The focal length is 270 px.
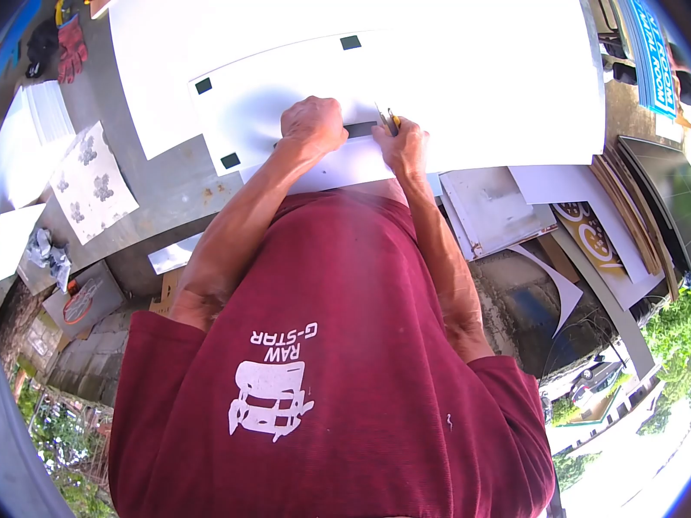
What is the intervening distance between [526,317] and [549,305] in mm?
139

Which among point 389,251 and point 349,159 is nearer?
point 389,251

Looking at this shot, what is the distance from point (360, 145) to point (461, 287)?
0.286 m

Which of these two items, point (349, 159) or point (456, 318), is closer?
point (456, 318)

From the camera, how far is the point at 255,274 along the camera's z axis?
27.2 cm

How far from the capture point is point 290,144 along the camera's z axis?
28.6 cm

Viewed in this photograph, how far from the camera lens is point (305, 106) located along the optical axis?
0.998ft

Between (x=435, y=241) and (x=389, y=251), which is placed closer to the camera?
(x=389, y=251)

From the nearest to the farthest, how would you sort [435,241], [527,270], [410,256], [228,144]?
[410,256]
[435,241]
[228,144]
[527,270]

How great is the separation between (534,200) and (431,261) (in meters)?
1.096

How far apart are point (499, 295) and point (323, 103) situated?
3.315 feet

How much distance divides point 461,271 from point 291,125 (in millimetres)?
308

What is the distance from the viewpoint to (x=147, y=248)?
140.8 cm

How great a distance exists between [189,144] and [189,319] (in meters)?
0.350

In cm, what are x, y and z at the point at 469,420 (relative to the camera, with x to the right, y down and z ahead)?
(10.2, 12.9, 16.9)

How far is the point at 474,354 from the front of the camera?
0.296m

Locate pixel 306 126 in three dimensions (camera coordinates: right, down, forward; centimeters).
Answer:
(-4.5, -15.9, 28.7)

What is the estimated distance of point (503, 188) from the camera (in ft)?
3.677

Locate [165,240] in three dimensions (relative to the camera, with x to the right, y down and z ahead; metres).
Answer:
(-1.148, -0.131, 1.411)

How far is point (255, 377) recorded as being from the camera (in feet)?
0.578

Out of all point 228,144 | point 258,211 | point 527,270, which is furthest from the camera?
point 527,270

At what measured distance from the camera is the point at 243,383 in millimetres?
170

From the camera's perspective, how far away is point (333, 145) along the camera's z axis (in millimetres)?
309
